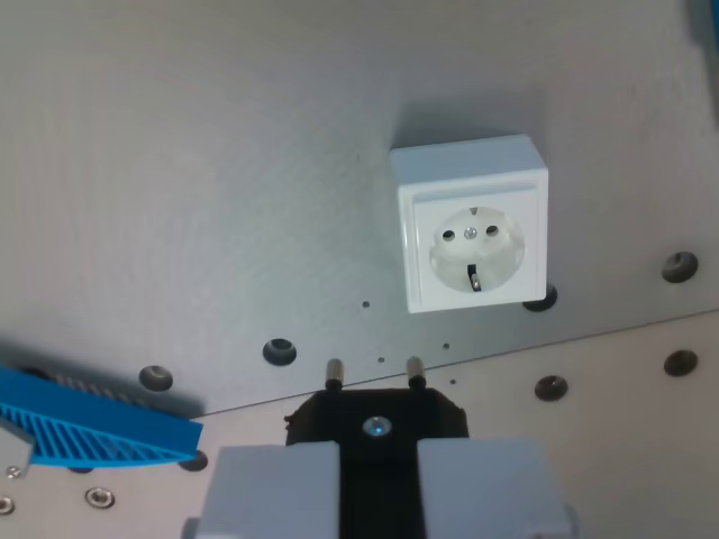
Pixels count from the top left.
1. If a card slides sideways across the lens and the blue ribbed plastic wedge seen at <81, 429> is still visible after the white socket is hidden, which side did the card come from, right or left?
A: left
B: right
B: right
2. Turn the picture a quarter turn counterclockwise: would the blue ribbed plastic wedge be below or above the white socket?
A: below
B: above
A: below
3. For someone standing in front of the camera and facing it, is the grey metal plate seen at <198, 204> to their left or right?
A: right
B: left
A: right
